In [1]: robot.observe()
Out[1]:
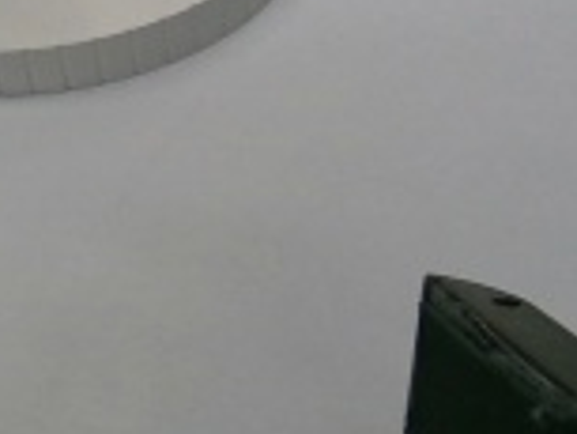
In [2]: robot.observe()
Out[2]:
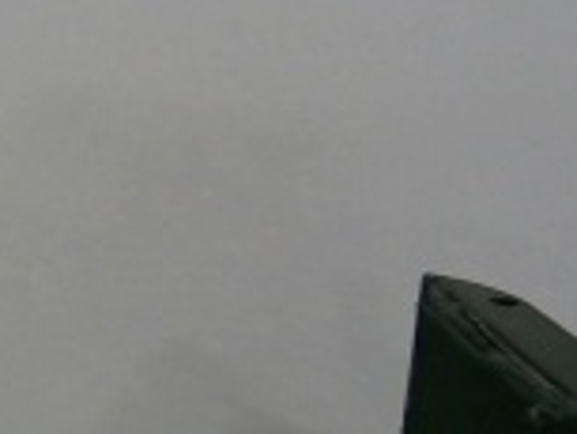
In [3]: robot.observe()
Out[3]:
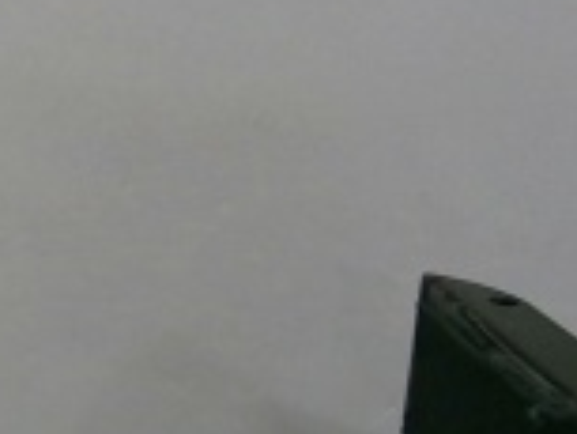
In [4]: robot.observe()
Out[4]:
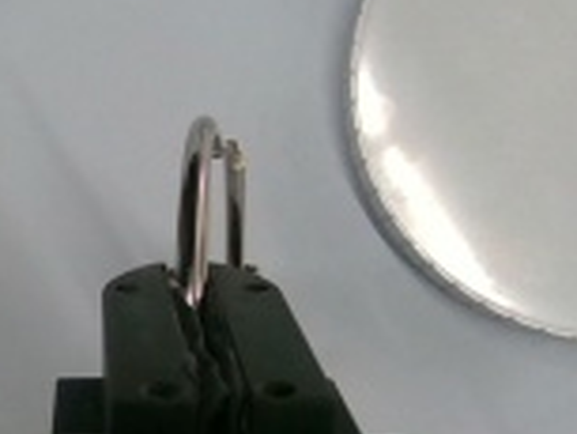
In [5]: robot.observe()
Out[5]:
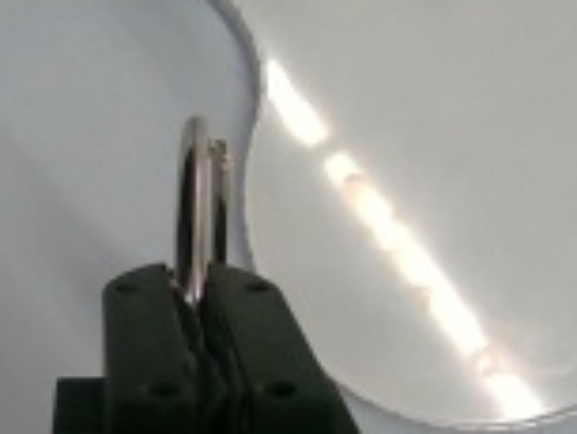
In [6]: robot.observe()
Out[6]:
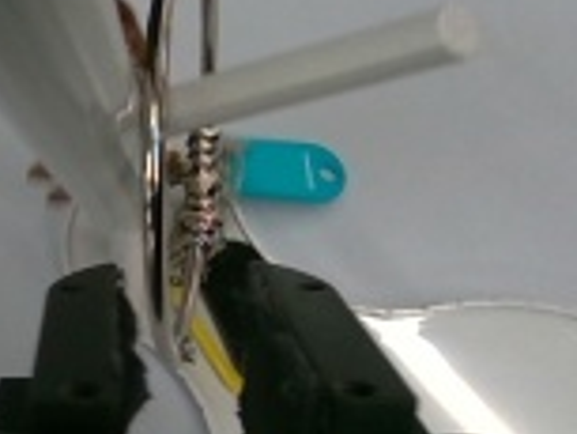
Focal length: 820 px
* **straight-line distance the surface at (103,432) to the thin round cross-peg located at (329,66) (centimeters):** 6.0
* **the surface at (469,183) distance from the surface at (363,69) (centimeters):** 17.0
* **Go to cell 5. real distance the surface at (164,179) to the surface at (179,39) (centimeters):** 5.4
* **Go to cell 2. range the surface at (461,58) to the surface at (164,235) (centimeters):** 7.5
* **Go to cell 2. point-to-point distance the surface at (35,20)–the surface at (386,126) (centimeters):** 7.8
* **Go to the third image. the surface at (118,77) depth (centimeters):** 16.4
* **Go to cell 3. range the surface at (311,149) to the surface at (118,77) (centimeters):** 4.1
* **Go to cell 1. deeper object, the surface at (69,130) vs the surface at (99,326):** surface at (69,130)
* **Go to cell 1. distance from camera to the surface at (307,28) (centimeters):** 25.4
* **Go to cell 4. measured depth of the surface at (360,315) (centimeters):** 29.0
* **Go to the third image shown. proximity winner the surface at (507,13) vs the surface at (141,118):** surface at (141,118)
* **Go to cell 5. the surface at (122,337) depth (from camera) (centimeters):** 9.3
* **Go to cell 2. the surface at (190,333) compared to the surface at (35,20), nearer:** surface at (190,333)
